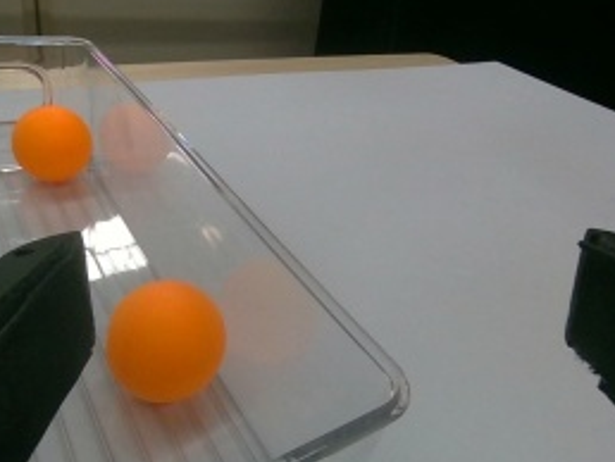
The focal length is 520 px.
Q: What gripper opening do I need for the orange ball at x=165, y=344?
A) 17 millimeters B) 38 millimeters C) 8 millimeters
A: B
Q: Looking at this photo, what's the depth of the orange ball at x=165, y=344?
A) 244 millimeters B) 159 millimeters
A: B
